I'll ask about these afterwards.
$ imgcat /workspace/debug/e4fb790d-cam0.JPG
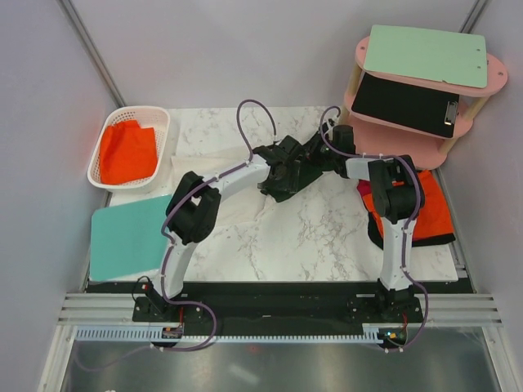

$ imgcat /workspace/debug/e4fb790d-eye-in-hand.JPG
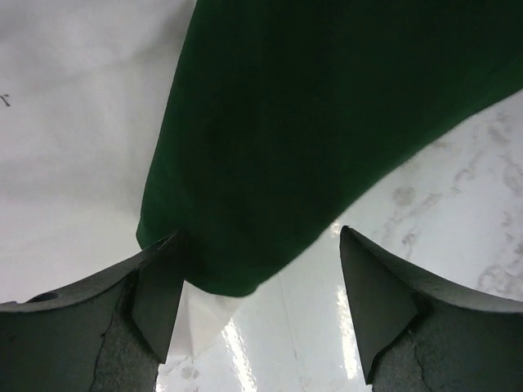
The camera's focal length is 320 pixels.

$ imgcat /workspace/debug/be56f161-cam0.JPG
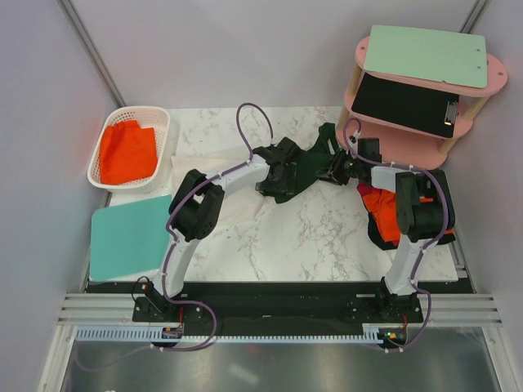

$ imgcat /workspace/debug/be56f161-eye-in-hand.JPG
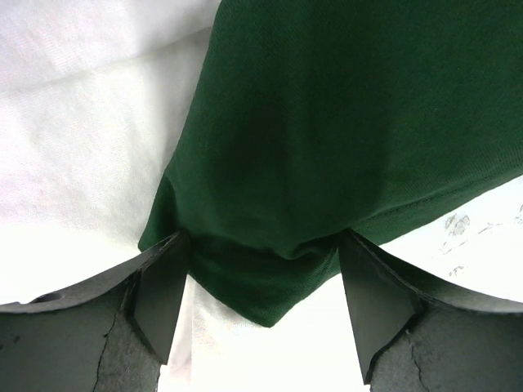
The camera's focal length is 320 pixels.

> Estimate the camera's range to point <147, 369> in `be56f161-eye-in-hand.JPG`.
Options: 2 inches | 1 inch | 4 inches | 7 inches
4 inches
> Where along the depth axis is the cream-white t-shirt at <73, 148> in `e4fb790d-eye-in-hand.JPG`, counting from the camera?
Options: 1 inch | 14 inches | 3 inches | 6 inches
6 inches
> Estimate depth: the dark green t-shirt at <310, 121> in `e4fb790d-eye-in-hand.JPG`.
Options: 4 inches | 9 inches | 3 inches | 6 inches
6 inches
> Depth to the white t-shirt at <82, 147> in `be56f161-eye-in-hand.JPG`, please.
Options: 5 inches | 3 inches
5 inches
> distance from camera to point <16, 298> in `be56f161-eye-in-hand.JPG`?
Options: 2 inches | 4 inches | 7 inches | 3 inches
7 inches
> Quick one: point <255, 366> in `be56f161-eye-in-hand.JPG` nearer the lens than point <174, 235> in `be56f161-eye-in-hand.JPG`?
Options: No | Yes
No
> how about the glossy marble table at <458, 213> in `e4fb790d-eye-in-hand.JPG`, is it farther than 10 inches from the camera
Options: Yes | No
No
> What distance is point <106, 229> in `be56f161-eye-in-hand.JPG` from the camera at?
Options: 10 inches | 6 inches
6 inches
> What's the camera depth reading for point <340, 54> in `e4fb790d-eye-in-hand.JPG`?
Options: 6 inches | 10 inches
6 inches
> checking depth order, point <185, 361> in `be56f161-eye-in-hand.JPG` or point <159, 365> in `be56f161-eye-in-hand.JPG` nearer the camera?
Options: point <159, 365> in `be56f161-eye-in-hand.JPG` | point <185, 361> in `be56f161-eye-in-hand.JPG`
point <159, 365> in `be56f161-eye-in-hand.JPG`
